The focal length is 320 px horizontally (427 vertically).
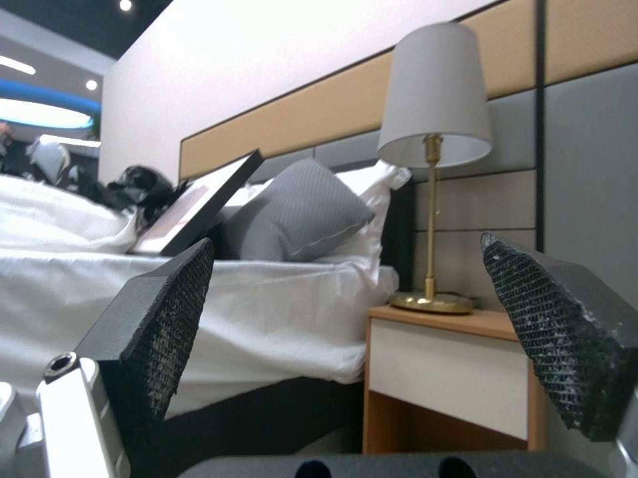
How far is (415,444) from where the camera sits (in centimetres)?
105.3

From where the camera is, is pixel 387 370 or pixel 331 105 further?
pixel 331 105

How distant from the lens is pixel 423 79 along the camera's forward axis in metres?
0.904

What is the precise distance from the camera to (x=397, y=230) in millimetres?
1077

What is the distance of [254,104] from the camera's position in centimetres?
175.6

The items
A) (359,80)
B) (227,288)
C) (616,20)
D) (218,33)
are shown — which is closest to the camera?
(227,288)

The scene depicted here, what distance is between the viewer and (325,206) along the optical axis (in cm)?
94.6

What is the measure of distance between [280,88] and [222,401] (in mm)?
1290

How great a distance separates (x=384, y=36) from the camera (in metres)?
1.297

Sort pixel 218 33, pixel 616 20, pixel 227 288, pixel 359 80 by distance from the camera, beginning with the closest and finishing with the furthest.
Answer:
pixel 227 288, pixel 616 20, pixel 359 80, pixel 218 33

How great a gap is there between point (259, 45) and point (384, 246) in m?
1.189

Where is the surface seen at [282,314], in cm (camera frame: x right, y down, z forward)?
(-8.9, 13.4, 75.8)

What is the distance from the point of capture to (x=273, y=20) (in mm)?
1700

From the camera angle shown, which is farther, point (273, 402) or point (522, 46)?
point (522, 46)

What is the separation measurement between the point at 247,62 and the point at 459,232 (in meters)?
1.368

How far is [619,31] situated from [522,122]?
0.270 meters

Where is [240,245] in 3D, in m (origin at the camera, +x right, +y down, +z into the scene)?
(-0.220, 0.016, 0.898)

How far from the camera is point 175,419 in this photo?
58.3 centimetres

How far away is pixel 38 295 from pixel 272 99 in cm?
139.6

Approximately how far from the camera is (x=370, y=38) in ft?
4.395

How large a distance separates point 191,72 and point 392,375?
2025 millimetres

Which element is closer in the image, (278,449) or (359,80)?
(278,449)

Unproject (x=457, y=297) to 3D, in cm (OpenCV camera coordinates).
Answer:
(37.9, 12.4, 88.8)
